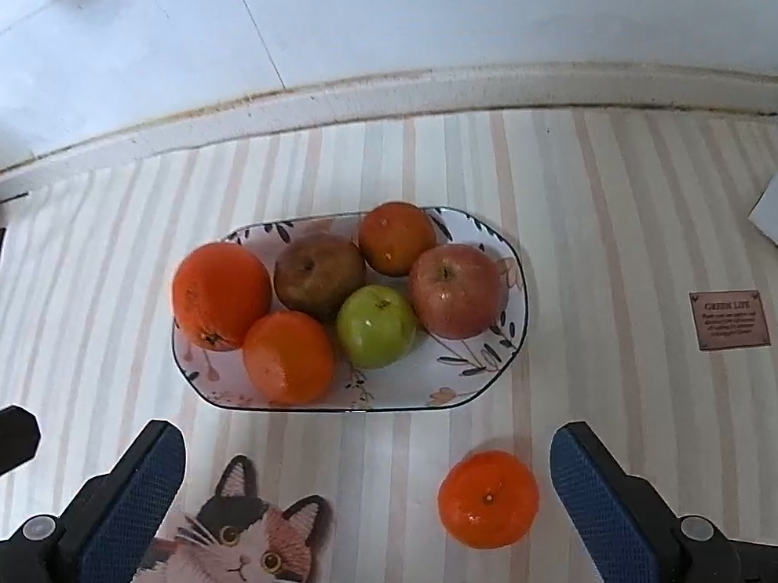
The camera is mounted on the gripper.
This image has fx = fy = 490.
Q: If you cut the photo vertically between the green apple located at (375, 320) and the orange fruit located at (222, 288), would the orange fruit located at (222, 288) be on the left-hand piece?
A: Yes.
Q: Going by the picture, should the orange fruit located at (222, 288) be shifted left or right to make it more off-centre?
A: Left.
